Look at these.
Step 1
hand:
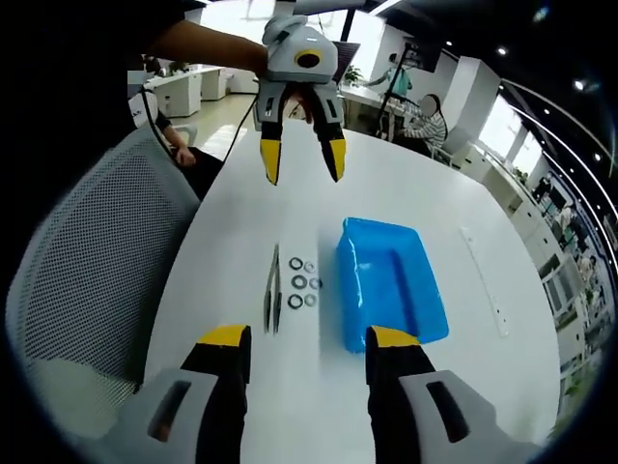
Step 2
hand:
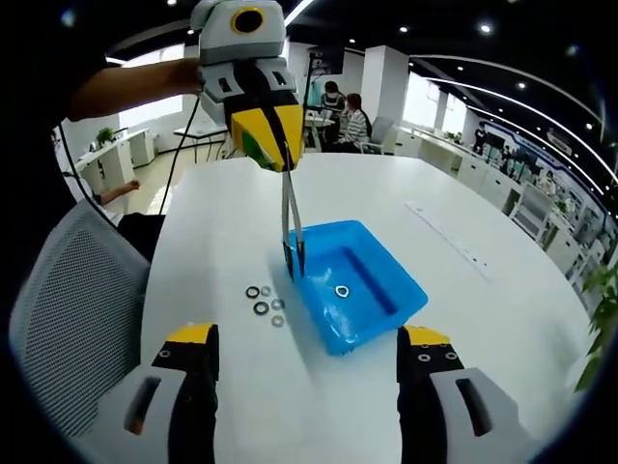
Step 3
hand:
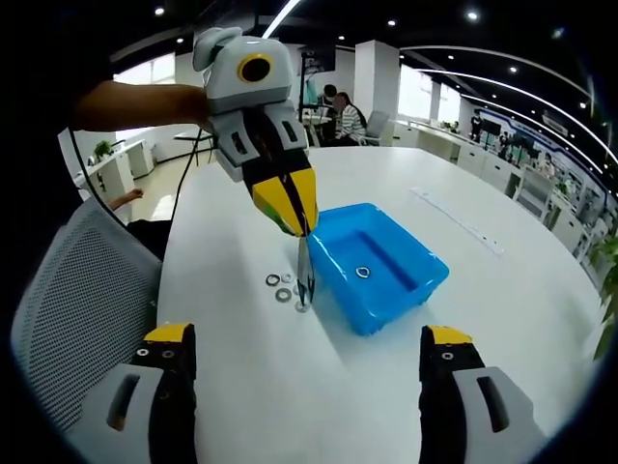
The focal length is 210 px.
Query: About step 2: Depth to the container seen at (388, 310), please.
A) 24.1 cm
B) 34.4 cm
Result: A) 24.1 cm
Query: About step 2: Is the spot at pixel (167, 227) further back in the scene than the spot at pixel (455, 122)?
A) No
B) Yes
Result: A) No
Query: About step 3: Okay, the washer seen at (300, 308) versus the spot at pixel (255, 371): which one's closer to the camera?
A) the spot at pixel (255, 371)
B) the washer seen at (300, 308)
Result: A) the spot at pixel (255, 371)
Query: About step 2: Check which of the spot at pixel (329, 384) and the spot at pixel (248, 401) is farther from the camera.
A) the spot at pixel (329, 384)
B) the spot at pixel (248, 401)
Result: A) the spot at pixel (329, 384)
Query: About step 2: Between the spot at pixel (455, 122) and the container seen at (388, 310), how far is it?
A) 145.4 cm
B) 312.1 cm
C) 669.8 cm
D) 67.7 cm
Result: C) 669.8 cm
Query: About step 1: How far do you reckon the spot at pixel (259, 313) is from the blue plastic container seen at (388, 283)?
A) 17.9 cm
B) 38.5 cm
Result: A) 17.9 cm
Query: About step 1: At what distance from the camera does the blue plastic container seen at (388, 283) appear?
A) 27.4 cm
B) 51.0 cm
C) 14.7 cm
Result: A) 27.4 cm
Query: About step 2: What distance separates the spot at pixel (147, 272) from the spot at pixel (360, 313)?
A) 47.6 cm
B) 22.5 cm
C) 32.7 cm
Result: C) 32.7 cm
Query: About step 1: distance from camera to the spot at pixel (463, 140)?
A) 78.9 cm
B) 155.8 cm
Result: B) 155.8 cm
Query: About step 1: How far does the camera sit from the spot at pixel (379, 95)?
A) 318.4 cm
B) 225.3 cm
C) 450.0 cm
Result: B) 225.3 cm
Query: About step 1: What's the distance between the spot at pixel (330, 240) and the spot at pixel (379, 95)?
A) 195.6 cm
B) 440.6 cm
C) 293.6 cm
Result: C) 293.6 cm
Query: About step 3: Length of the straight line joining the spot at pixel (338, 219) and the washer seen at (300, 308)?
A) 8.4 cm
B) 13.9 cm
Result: B) 13.9 cm
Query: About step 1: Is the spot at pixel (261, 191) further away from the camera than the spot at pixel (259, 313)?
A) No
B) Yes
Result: B) Yes
